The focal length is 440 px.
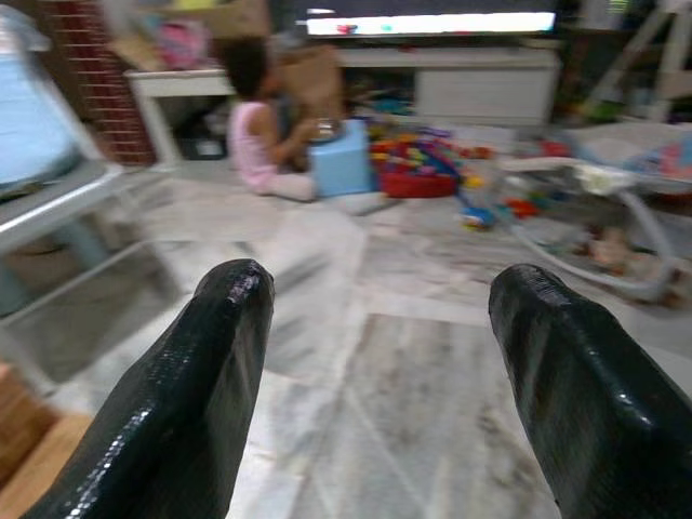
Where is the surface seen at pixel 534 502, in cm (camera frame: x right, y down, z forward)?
(34.8, 44.2, 79.1)

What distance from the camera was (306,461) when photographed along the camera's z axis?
0.876 meters

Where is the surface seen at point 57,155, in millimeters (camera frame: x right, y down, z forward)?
(-655, -237, 1006)

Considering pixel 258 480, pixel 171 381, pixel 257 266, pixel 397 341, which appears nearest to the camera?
pixel 171 381

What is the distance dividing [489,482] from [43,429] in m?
0.932

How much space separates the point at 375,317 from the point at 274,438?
1.297 ft

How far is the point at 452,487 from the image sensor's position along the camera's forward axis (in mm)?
818

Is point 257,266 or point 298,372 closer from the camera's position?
point 257,266

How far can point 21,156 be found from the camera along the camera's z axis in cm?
96.1

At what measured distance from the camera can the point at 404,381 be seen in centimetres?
99.1

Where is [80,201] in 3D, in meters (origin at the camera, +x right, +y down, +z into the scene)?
(-0.581, -0.125, 0.971)

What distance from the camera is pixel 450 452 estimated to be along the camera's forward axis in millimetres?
863

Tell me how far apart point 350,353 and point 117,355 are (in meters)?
0.601

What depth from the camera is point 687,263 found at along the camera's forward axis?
111.8cm

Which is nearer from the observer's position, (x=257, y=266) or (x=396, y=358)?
(x=257, y=266)

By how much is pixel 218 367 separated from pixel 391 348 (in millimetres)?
1029

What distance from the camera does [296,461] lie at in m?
0.878

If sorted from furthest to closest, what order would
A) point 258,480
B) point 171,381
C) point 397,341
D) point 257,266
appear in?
point 397,341 > point 258,480 > point 257,266 > point 171,381

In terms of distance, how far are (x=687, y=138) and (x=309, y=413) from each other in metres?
1.244

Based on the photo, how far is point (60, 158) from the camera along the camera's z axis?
1.007m

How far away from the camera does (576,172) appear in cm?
115.2

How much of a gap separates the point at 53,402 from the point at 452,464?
909mm
